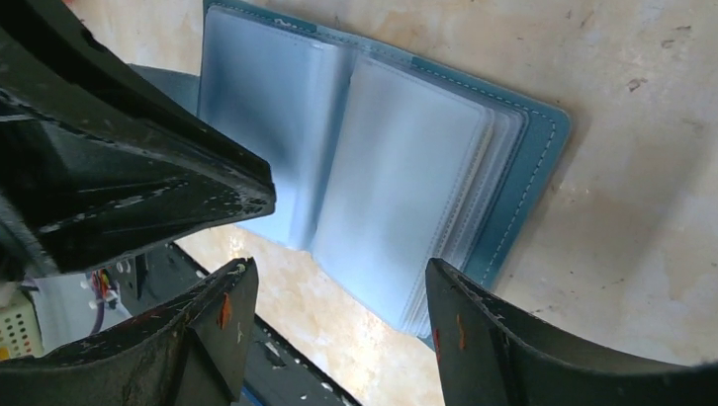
**Is the point at (438, 245) more distant from the camera than 10 in? Return a boolean.**
false

**Is the point at (2, 287) more distant from the camera than 10 in? Return a boolean.**
false

**Is the point at (488, 369) more distant from the camera than 7 in? Return a boolean.**
false

**Is the point at (653, 163) more distant from the camera than 8 in? Return a boolean.**
false

**Is the point at (383, 405) more distant from the camera than 20 in? Return a boolean.**
false

